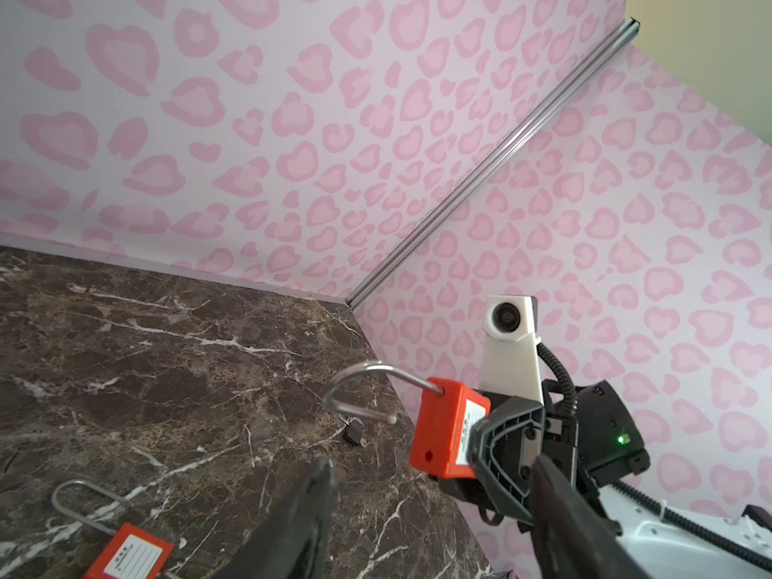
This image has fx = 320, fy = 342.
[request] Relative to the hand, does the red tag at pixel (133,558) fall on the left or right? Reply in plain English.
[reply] To center on the red tag at pixel (133,558), the arm must translate left.
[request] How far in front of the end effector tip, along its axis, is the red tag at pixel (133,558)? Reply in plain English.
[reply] Measured along the approach axis, the fingertips are short of the red tag at pixel (133,558) by 89 millimeters.
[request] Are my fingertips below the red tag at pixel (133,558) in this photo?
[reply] No.
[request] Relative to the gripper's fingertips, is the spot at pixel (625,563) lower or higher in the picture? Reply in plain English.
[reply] In the picture, the spot at pixel (625,563) appears lower than the gripper's fingertips.
